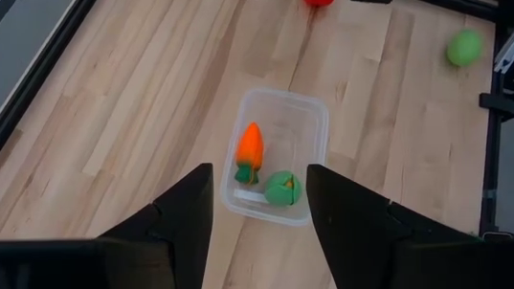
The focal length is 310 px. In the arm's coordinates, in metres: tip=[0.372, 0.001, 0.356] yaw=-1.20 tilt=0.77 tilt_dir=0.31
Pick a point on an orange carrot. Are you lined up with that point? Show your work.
Orange carrot: pixel (250, 151)
Going straight down, the gripper lands at: (226, 245)
Offset right in the image ≈ 0.030 m
Offset up in the image ≈ 0.122 m
Image right, in the arm's axes = (cos(yaw), sin(yaw)) = (cos(-1.20), sin(-1.20)) = (0.362, -0.932)
Image up, in the arm's axes = (-sin(yaw), cos(yaw)) = (0.932, 0.362)
Move = offset right · image right + offset up · image up = 0.030 · (0.362, -0.932) + 0.122 · (0.932, 0.362) = (0.125, 0.016) m
Goal = tip + move = (0.372, 0.001) + (0.125, 0.016) = (0.497, 0.017) m
Length of the move = √(0.125² + 0.016²) = 0.126 m
Lined up (within 0.02 m)? 0.126 ≥ 0.02, so no
